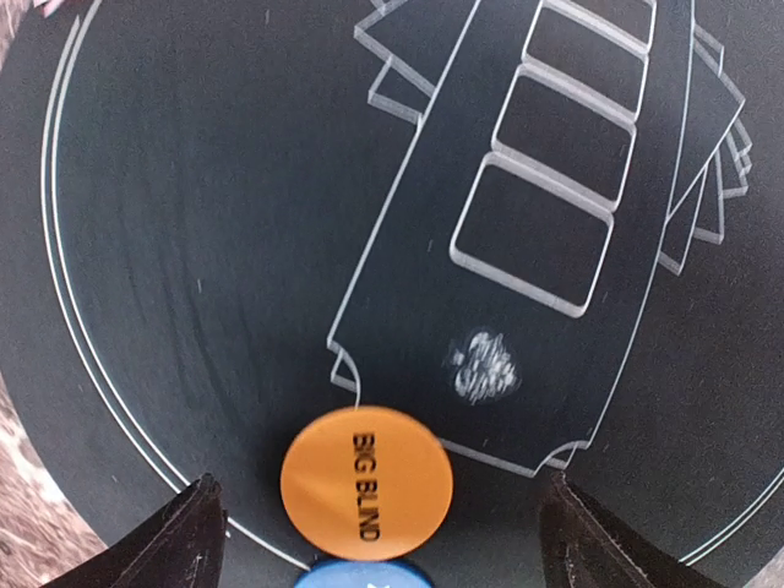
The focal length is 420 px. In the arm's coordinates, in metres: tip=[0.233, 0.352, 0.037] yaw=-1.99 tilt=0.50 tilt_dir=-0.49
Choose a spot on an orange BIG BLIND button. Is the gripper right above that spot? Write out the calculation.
Orange BIG BLIND button: at (365, 477)
Where the gripper would land: (380, 484)
Offset right in the picture ≈ -0.004 m
Offset up in the picture ≈ 0.002 m
Picture right, in the arm's axes = (cos(yaw), sin(yaw)) = (cos(-1.99), sin(-1.99)) = (-0.407, -0.913)
Picture up, in the arm's axes = (-sin(yaw), cos(yaw)) = (0.913, -0.407)
Move = offset right × picture right + offset up × picture up = -0.004 × (-0.407, -0.913) + 0.002 × (0.913, -0.407) = (0.003, 0.003) m
New position = tip + move = (0.233, 0.352) + (0.003, 0.003) = (0.236, 0.355) m
Length of the move = √(0.003² + 0.003²) = 0.004 m
Lined up (within 0.02 m)? 0.004 < 0.02, so yes
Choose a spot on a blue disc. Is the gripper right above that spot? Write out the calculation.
Blue disc: at (327, 570)
Where the gripper would land: (380, 484)
Offset right in the picture ≈ -0.017 m
Offset up in the picture ≈ -0.031 m
Picture right, in the arm's axes = (cos(yaw), sin(yaw)) = (cos(-1.99), sin(-1.99)) = (-0.407, -0.913)
Picture up, in the arm's axes = (-sin(yaw), cos(yaw)) = (0.913, -0.407)
Move = offset right × picture right + offset up × picture up = -0.017 × (-0.407, -0.913) + (-0.031) × (0.913, -0.407) = (-0.021, 0.028) m
New position = tip + move = (0.233, 0.352) + (-0.021, 0.028) = (0.212, 0.380) m
Length of the move = √((-0.021)² + 0.028²) = 0.035 m
Lined up (within 0.02 m)? 0.035 ≥ 0.02, so no
